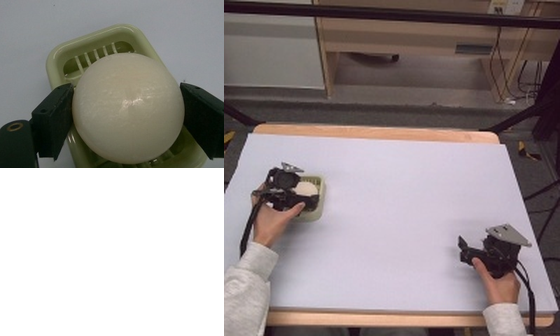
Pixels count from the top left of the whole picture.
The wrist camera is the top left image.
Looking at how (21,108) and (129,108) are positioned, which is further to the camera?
(21,108)

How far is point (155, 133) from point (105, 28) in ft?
0.308

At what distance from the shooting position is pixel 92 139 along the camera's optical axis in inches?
2.91

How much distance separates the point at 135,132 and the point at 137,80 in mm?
26

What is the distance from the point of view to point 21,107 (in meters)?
0.137

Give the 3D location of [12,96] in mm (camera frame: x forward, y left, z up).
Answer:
(142, 94, -12)

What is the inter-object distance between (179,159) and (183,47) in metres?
0.112

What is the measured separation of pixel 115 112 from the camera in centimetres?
7.4

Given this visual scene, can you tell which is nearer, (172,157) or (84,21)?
(172,157)

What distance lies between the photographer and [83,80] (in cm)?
8.6

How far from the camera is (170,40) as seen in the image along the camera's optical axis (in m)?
0.163

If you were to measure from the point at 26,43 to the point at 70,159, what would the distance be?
12.8 cm

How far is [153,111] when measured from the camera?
75 mm

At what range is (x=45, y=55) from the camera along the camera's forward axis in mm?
158

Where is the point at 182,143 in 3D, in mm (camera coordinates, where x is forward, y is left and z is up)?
(89, -41, -35)

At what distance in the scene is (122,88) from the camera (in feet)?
0.254

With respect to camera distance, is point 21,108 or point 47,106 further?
point 21,108
